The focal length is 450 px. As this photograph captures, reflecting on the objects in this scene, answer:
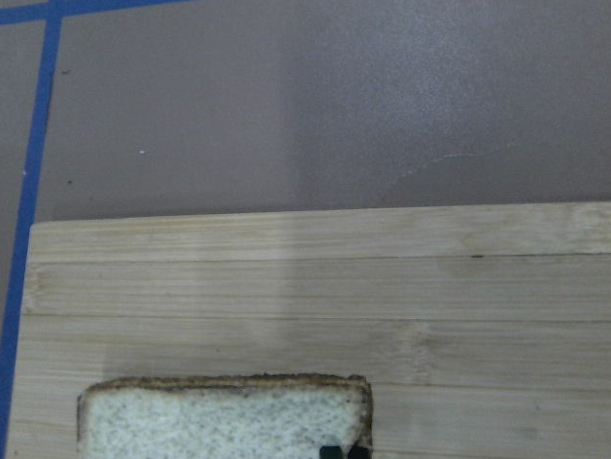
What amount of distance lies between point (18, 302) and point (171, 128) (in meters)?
0.114

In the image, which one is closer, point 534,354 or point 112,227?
point 534,354

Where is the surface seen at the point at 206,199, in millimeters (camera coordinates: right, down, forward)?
(-47, -14, 212)

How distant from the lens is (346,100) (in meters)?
0.206

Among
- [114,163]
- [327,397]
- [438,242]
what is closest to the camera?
[327,397]

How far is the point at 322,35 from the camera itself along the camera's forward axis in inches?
8.42

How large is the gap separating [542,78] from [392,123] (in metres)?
0.064

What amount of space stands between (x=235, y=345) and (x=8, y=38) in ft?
0.736

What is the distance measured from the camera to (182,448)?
0.488 ft

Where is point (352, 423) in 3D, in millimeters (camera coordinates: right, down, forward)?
(15, 63, 145)

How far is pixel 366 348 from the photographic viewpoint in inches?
6.60

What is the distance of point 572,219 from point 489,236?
2.9 centimetres

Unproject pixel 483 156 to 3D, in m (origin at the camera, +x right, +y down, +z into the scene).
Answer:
(0.075, -0.031, 0.188)

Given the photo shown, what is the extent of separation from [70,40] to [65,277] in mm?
135

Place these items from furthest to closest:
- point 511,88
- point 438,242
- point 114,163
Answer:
point 114,163
point 511,88
point 438,242

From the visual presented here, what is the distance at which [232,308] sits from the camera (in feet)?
0.594

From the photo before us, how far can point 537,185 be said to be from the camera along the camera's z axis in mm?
182

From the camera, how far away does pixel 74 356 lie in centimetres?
19.2

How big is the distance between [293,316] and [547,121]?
0.131 metres

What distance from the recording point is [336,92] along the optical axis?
207 mm

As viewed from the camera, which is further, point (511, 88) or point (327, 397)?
point (511, 88)

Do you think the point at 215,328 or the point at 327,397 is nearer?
the point at 327,397

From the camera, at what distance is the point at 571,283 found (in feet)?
0.514
